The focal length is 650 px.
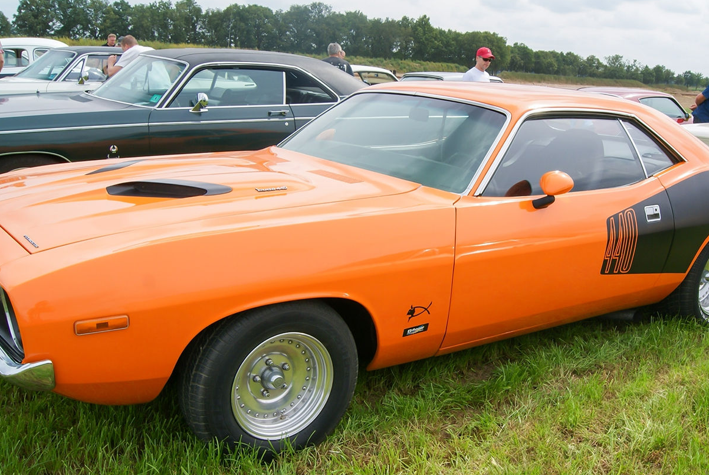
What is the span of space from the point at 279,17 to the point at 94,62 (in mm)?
57877

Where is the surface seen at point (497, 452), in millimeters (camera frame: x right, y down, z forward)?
(557, 835, 2472)

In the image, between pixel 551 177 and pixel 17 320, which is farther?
pixel 551 177

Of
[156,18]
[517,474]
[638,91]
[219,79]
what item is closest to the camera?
[517,474]

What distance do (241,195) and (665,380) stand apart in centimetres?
223

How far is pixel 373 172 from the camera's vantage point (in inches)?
117

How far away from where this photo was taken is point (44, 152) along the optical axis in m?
4.81

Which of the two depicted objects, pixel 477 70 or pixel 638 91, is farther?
pixel 638 91

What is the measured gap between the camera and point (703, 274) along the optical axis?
374 centimetres

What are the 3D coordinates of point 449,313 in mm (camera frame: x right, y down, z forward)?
(386, 307, 2589)

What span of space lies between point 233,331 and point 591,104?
89.9 inches

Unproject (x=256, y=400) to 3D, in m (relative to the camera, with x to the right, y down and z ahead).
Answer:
(-0.36, 0.59, 2.35)

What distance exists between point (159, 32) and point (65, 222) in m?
75.7

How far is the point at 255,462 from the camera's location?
228 cm

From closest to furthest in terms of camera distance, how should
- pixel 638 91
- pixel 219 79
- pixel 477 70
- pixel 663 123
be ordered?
pixel 663 123, pixel 219 79, pixel 477 70, pixel 638 91

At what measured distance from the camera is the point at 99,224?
2.18 m

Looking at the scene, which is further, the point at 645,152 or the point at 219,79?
the point at 219,79

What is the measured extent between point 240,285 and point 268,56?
4444mm

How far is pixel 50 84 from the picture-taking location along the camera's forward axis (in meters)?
8.47

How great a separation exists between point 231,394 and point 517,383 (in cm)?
144

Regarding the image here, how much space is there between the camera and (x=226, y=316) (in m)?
2.07

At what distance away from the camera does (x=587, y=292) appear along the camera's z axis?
3.03 meters

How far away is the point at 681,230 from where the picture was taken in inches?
130
